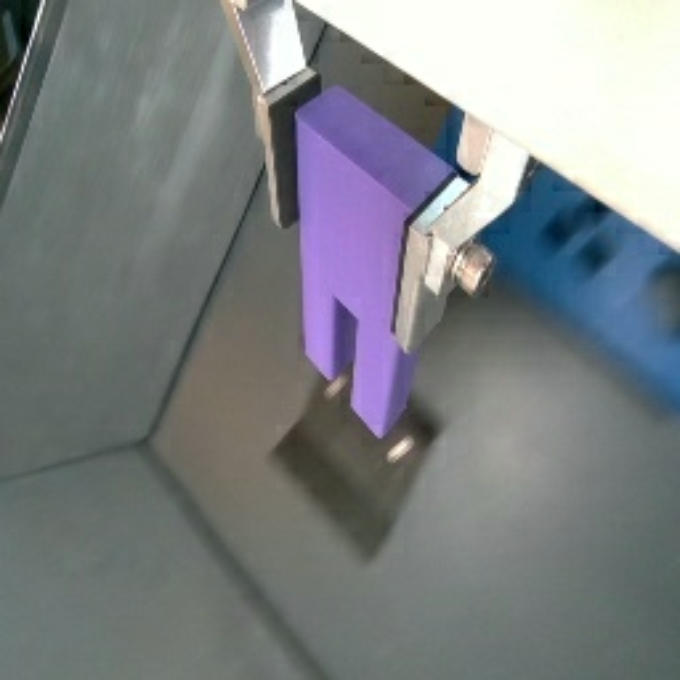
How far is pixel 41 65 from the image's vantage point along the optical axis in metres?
0.38

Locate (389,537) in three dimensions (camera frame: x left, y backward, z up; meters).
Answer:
(-0.053, -0.386, -0.139)

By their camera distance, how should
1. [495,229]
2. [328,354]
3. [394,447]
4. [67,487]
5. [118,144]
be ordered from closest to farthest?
[328,354]
[495,229]
[394,447]
[118,144]
[67,487]

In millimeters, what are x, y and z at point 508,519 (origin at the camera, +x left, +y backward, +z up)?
(-148, -347, -113)

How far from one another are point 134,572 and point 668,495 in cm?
48.7

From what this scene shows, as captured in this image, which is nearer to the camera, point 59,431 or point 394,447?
point 394,447

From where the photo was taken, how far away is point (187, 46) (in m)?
0.40

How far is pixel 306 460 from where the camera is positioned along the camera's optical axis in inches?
15.57

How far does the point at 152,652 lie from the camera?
1.314 ft

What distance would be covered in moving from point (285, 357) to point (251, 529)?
0.478ft

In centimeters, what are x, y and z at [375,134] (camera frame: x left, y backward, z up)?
(-1.3, -12.8, 4.8)

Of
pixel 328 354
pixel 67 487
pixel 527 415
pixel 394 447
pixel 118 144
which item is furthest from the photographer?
pixel 67 487

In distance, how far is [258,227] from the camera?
0.45m

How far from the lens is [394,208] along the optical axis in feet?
0.38

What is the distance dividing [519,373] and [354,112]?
27.3 centimetres

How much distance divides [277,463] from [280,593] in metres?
0.12

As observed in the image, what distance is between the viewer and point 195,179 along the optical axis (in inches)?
17.02

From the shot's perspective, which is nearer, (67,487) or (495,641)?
(495,641)

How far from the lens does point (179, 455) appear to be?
0.49 m

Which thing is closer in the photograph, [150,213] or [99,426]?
[150,213]

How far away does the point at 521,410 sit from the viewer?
0.35 m

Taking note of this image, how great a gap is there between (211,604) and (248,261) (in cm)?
27.4
